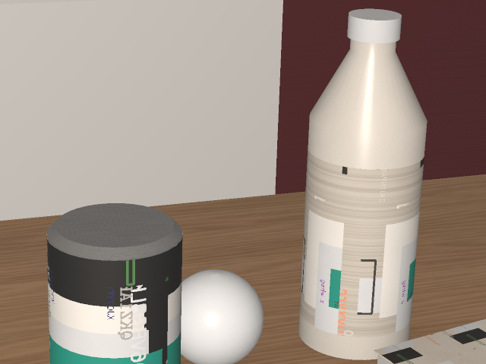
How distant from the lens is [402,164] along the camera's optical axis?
72.3cm

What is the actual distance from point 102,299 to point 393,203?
202 mm

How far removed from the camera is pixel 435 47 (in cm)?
336.9

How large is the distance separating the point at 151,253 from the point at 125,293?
2.3 cm

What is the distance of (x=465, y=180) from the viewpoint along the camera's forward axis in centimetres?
106.4

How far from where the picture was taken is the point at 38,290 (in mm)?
838

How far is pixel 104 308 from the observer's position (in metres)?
0.60

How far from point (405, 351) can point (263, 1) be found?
919 millimetres

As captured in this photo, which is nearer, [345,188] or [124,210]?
[124,210]

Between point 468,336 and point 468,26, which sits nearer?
point 468,336

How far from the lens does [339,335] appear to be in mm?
757

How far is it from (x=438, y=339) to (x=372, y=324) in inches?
1.70

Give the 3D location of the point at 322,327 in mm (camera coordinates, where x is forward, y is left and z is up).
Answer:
(761, -47, -87)

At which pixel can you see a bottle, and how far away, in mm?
(362,198), 725 mm

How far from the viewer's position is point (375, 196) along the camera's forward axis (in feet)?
2.38

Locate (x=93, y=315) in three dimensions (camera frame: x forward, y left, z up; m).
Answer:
(0.606, 0.071, -0.064)

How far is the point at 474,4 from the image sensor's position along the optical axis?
3.36 metres
